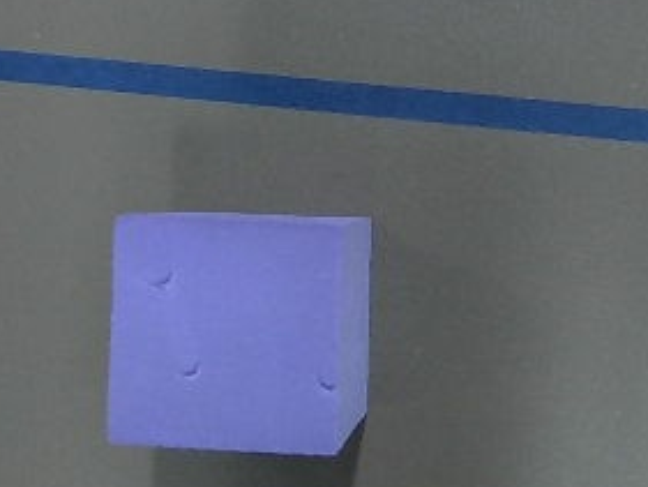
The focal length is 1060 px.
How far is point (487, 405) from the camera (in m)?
0.334
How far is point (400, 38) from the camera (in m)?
0.338
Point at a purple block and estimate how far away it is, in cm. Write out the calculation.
Position in the image: (238, 338)
Endpoints: (236, 449), (243, 216)
Span in the image = √((243 − 236)² + (449 − 216)²) = 233 px
True span ≈ 6.1 cm
Depth = focal length × true span ÷ span in the image = 1060 × 6.1 ÷ 233 = 27.8 cm
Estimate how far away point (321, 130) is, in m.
0.340
